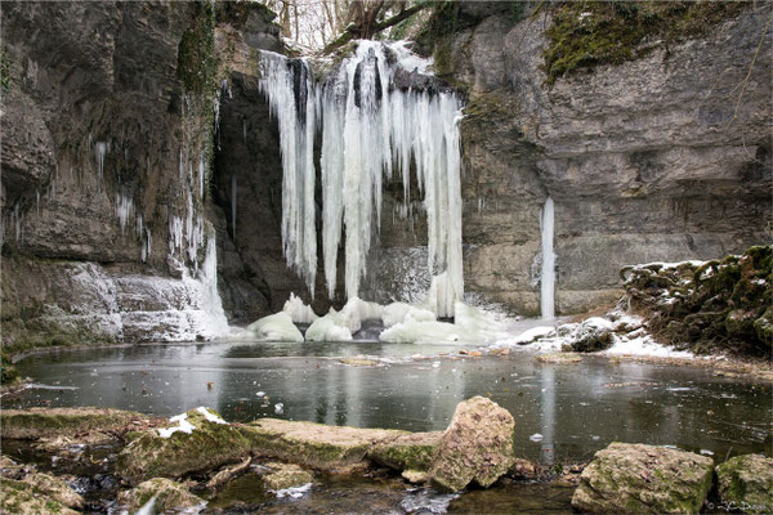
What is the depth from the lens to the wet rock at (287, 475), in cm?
310.0
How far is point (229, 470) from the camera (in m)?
3.156
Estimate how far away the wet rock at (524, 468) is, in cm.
311.9
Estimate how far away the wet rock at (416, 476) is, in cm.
310.0
